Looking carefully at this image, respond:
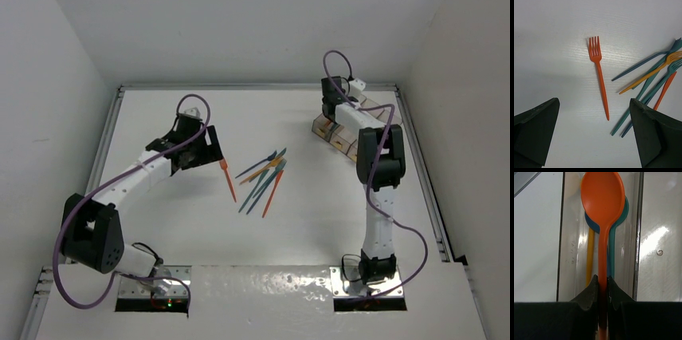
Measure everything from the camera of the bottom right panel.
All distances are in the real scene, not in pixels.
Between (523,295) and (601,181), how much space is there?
0.19 m

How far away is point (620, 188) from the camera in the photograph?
0.11m

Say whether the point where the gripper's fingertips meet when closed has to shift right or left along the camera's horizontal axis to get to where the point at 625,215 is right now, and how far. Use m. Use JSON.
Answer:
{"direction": "right", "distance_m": 0.030}

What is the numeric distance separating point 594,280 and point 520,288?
144 millimetres

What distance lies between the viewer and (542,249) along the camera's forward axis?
20.7 cm

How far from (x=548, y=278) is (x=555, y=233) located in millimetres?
66

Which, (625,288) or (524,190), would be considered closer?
(625,288)

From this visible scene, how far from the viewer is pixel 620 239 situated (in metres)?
0.19

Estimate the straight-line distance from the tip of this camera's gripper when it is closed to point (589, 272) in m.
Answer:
0.05

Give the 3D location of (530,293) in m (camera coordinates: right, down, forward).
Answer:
(-0.100, 0.056, 0.208)

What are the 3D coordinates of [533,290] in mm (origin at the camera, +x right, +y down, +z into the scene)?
(-97, 52, 208)

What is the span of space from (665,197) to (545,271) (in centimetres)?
20.1

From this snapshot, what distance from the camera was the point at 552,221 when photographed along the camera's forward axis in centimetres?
20.6

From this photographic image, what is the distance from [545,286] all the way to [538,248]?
0.06m

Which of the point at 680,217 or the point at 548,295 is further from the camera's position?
the point at 548,295

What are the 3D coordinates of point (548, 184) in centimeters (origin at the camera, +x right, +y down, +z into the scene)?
(-7.4, -10.6, 20.8)

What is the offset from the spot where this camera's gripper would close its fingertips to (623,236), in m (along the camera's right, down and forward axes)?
(0.030, -0.051, 0.041)

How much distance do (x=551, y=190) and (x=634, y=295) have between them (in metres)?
0.19

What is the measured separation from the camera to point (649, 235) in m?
0.19

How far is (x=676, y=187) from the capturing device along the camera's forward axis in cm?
18.2

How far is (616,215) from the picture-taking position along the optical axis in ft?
0.38

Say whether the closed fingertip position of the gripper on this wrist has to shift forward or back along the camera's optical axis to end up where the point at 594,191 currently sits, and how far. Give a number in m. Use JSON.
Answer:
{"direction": "back", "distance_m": 0.029}

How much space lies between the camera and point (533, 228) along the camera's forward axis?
0.21 metres

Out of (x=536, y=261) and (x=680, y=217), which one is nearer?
(x=680, y=217)

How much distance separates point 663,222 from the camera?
7.25 inches
